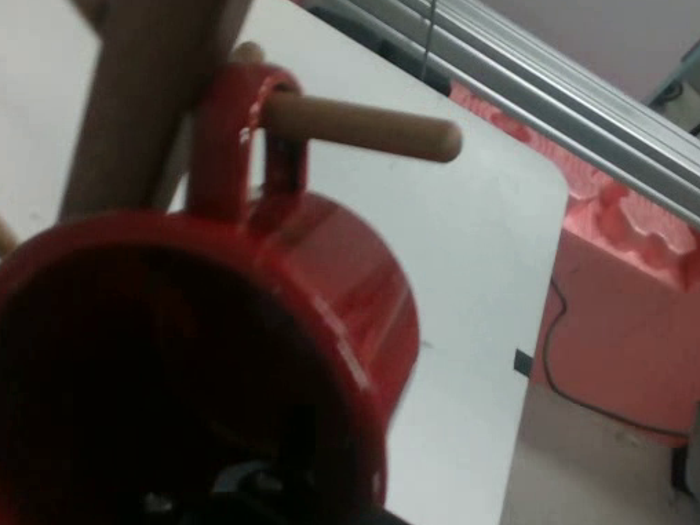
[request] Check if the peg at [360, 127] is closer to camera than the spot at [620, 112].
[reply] Yes
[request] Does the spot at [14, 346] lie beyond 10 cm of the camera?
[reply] Yes
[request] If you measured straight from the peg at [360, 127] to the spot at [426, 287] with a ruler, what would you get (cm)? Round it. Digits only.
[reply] 39
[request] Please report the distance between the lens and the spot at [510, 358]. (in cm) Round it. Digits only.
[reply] 56
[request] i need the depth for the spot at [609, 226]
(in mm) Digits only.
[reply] 1093
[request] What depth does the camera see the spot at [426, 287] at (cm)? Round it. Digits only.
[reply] 56
